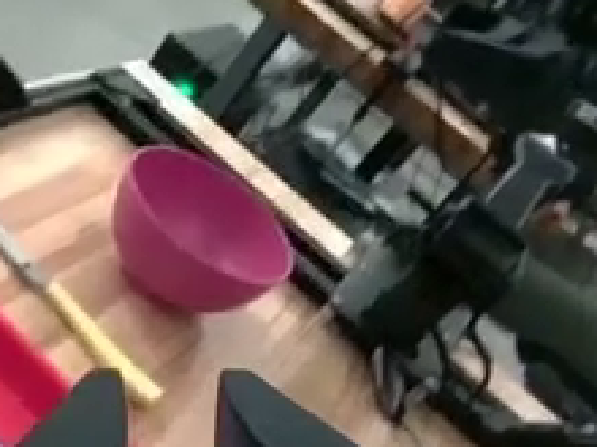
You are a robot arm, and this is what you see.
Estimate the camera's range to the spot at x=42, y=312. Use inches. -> 22.8 inches
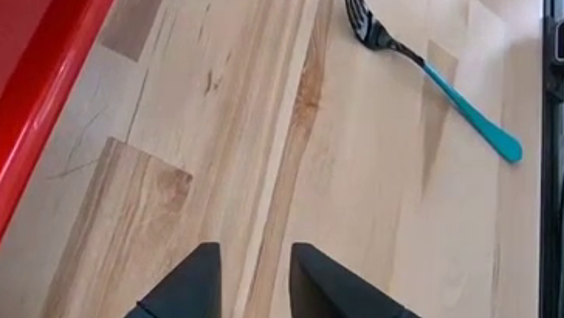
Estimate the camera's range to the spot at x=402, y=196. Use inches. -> 12.4 inches
